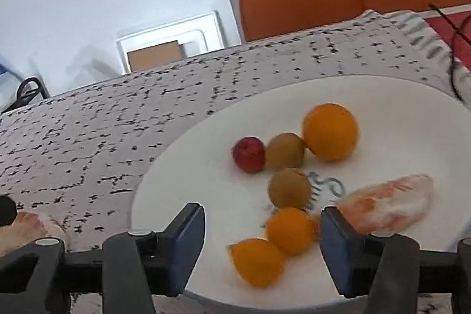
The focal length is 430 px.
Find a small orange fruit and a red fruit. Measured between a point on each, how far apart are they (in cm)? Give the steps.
Small orange fruit: at (328, 128), depth ≈ 26.9 cm
Red fruit: at (249, 154), depth ≈ 28.6 cm
Difference in the image plane ≈ 5.4 cm
Depth difference = 28.6 - 26.9 = 1.7 cm
Distance = sqrt(difference in the image plane^2 + depth difference^2) = sqrt(5.4^2 + 1.7^2) = 5.7 cm
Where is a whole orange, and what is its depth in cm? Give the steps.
Position in the image: (291, 229)
Edge pixels: (274, 213), (309, 248)
Apparent size = sqrt((309 - 274)^2 + (248 - 213)^2) = 49 px
Real size ≈ 2.5 cm
Distance from the camera = focal length * real size / apparent size = 430 * 2.5 / 49 = 21.9 cm
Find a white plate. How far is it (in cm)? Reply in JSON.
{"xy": [414, 128], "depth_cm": 26.2}
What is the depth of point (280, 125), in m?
0.311
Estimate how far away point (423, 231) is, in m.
0.189
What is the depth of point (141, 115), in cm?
44.4
